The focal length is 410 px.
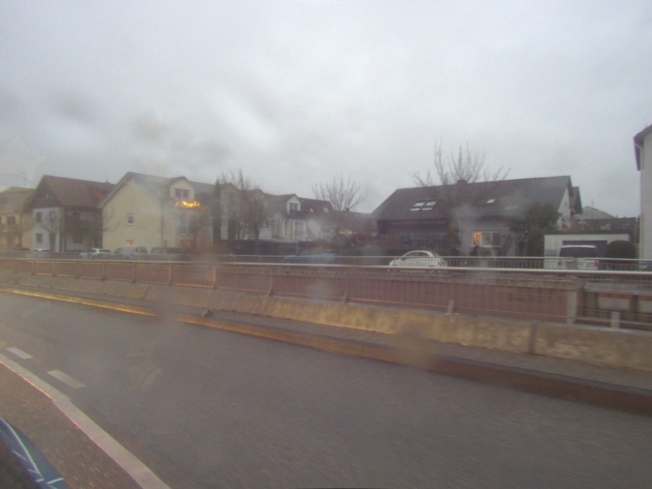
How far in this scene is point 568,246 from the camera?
20.5m

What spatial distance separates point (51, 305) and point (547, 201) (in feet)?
95.3

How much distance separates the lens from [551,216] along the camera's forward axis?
2787 centimetres

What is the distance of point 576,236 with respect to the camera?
983 inches

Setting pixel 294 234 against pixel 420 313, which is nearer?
pixel 420 313

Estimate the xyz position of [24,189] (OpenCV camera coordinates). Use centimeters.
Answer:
(-4577, -810, 6406)

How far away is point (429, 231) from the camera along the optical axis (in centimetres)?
3902

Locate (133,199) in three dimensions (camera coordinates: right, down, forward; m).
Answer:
(-20.86, -4.74, 45.11)

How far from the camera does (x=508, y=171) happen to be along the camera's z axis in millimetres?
15816

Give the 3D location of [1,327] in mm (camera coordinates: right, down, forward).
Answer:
(-6446, 1596, 8417)

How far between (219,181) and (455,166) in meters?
28.4

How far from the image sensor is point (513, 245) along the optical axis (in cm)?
3272

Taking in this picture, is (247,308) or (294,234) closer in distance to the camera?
(247,308)

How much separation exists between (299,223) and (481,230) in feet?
97.0

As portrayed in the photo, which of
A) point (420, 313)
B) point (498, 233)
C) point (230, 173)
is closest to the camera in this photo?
point (420, 313)

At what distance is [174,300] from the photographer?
34.2 feet

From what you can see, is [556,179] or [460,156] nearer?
[460,156]

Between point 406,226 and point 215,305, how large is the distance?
3321cm

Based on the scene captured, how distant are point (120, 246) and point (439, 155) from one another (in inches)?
1567

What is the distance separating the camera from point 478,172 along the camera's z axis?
1611 centimetres

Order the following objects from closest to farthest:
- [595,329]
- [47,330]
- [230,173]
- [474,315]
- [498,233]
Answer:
[47,330] → [595,329] → [474,315] → [498,233] → [230,173]

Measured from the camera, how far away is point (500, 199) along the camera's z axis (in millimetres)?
15747

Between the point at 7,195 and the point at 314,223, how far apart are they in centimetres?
4504
